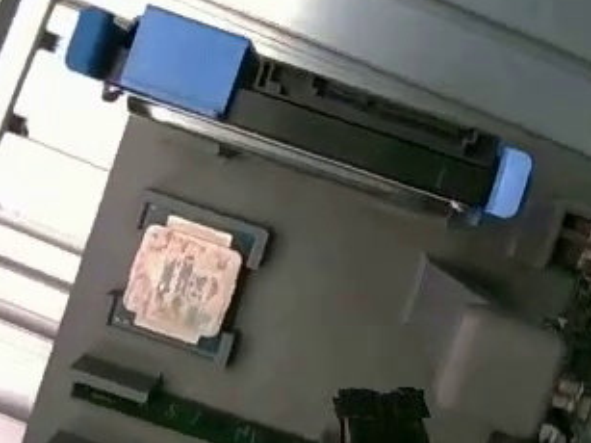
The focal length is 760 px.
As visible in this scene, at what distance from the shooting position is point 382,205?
330 mm

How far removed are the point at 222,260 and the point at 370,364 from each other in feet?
0.261

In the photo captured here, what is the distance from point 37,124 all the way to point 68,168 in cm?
2.5

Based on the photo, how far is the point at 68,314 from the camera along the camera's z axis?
0.341 metres

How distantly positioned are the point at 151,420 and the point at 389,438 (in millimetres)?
203

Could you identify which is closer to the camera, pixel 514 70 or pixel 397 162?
pixel 397 162

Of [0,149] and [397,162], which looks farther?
[0,149]

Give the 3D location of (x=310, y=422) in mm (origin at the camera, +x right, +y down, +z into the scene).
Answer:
(7, 88, 338)

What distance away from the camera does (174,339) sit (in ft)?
1.076

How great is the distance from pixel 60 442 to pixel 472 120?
0.743 ft

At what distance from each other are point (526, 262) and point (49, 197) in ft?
0.686

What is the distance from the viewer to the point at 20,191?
0.343 metres

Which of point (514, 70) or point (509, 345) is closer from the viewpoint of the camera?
point (509, 345)

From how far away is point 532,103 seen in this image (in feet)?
1.087

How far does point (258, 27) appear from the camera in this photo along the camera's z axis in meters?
0.335

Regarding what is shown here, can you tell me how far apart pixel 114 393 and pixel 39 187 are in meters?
0.098

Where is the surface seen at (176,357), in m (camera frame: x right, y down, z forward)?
(-0.052, 0.059, 0.336)

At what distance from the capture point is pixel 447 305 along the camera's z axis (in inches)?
9.77

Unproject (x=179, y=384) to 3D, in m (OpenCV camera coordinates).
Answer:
(-0.050, 0.071, 0.339)

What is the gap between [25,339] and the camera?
1.141 ft

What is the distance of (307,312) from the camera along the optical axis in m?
0.334
